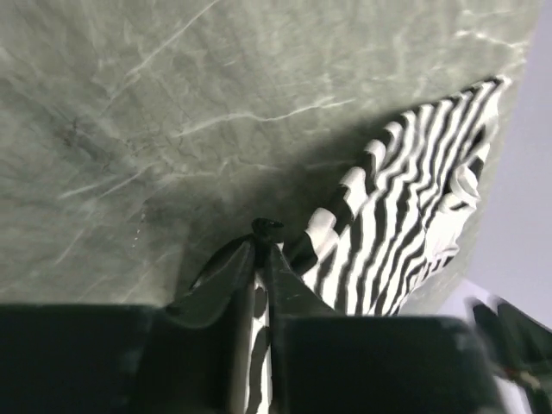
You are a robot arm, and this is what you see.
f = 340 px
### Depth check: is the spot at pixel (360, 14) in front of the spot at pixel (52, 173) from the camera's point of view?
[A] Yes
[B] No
B

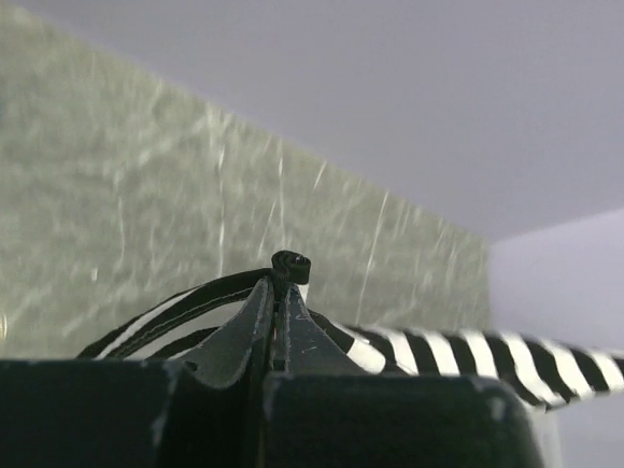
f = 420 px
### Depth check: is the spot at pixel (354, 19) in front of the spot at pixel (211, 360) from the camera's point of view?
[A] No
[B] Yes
A

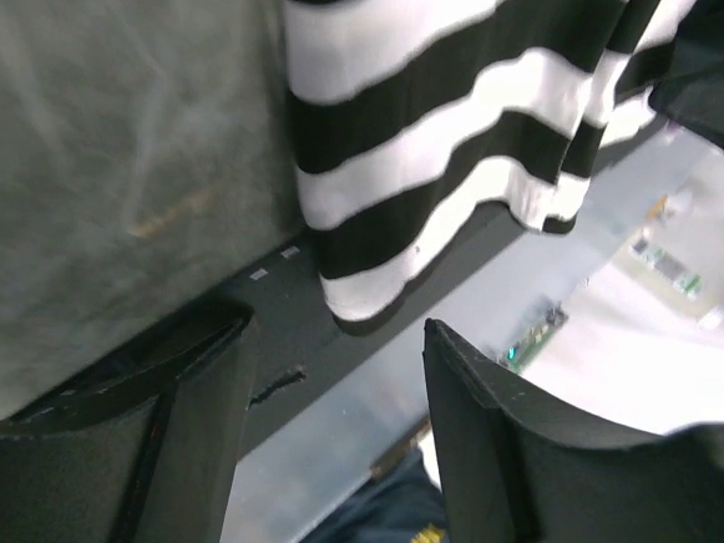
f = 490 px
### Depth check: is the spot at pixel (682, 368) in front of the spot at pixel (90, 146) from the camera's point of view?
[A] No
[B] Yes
A

